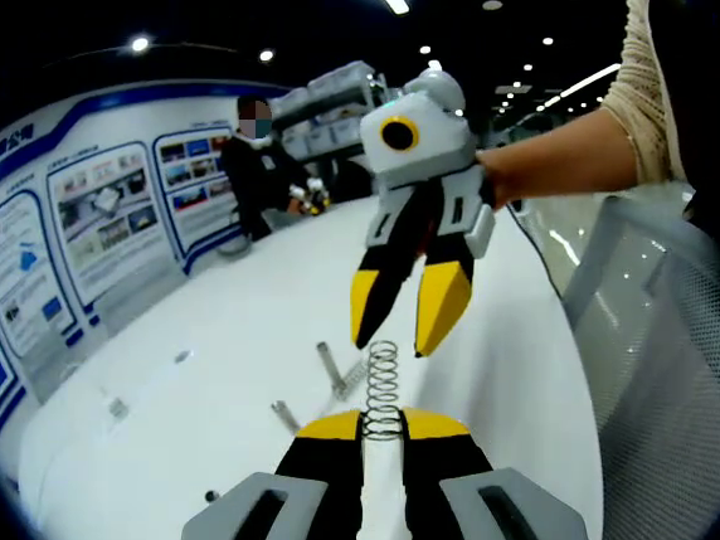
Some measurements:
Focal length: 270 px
Comparing pixel x=529, y=428 and pixel x=181, y=154, the more distant object is pixel x=181, y=154.
Pixel x=189, y=272 is at a depth of 2.0 metres.
Of pixel x=447, y=340 and pixel x=317, y=157, the one sitting further away is pixel x=317, y=157.
Of pixel x=168, y=205 and pixel x=390, y=480, the shallower in depth is pixel x=390, y=480.
The segment joining pixel x=181, y=154 and pixel x=390, y=480 has a length of 2.6 metres.
